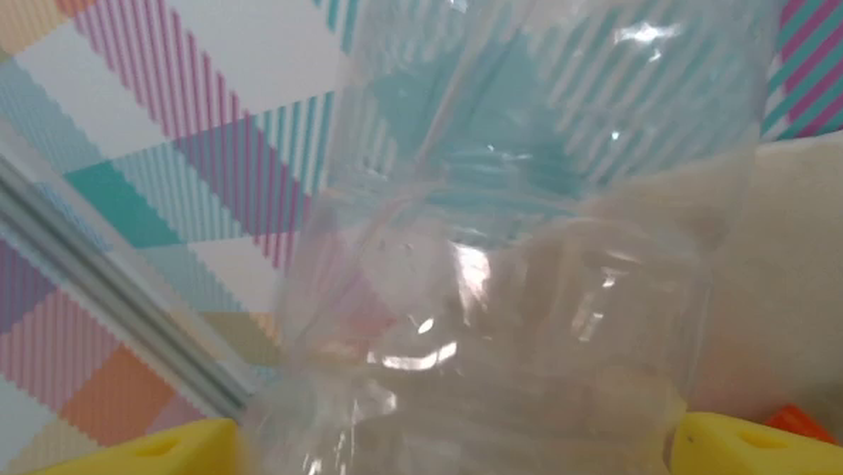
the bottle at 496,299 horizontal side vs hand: right
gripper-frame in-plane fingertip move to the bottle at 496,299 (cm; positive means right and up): [1.5, -3.4]
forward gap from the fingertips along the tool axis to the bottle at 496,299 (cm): 9.6
